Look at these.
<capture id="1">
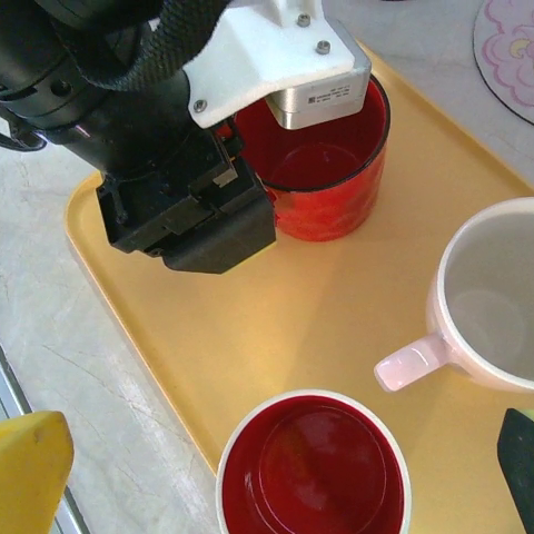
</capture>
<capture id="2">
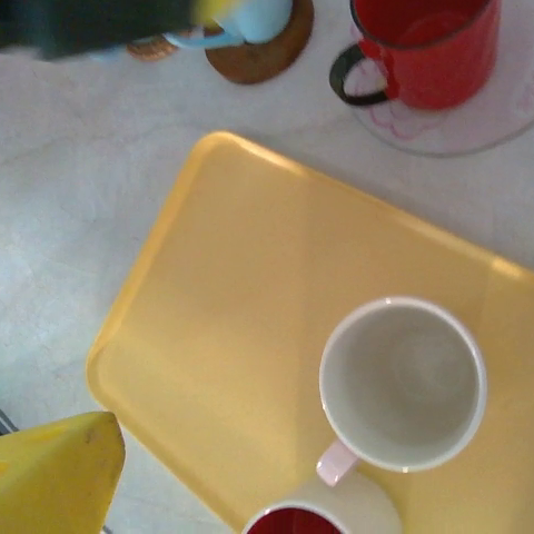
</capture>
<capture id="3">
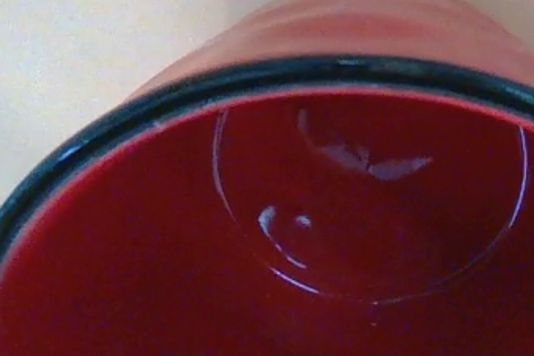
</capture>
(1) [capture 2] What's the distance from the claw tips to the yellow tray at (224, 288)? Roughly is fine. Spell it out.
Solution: Twenty-nine centimetres
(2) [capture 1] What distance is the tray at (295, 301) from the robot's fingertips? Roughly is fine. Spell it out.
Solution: Twenty centimetres
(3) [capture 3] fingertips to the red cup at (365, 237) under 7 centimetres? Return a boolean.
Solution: True
